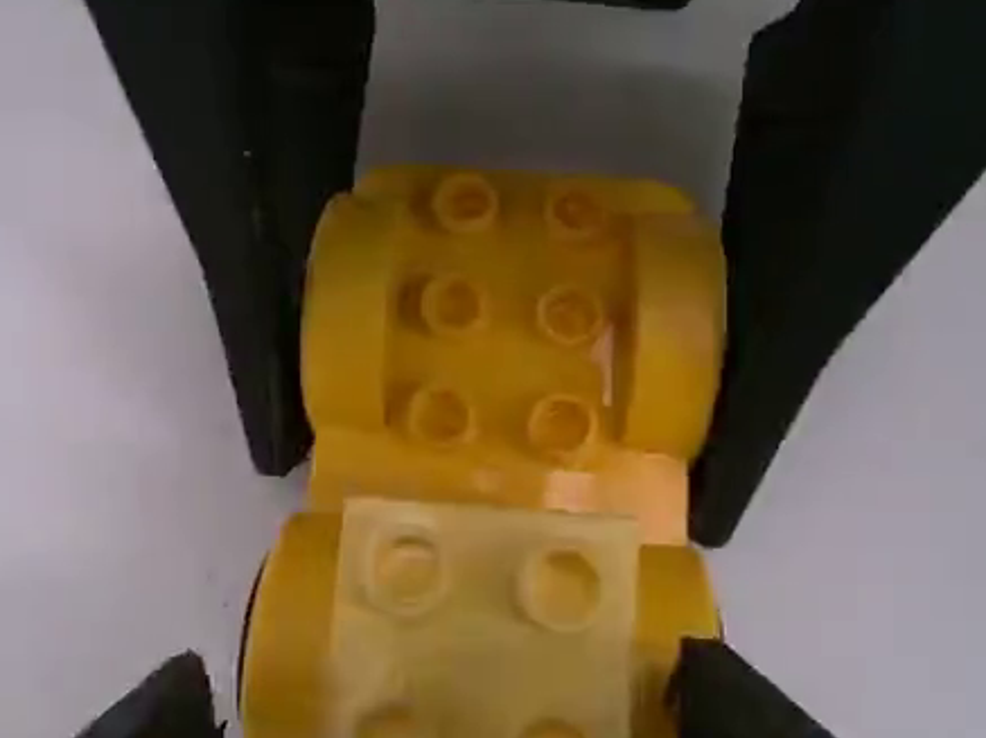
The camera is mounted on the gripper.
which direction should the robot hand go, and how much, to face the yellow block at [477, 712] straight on right: 3 mm, then down: 1 mm
